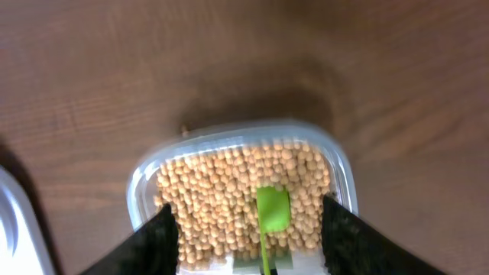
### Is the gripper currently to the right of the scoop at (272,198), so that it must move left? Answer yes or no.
no

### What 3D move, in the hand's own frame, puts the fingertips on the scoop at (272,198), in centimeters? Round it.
2 cm to the right, 5 cm down, 8 cm forward

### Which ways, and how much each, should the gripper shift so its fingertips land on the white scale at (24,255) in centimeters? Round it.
23 cm to the left, 15 cm down, 11 cm forward

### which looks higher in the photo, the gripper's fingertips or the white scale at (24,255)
the gripper's fingertips

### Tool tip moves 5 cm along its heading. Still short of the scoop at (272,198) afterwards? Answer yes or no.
yes

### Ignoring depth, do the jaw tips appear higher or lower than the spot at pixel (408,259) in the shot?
higher

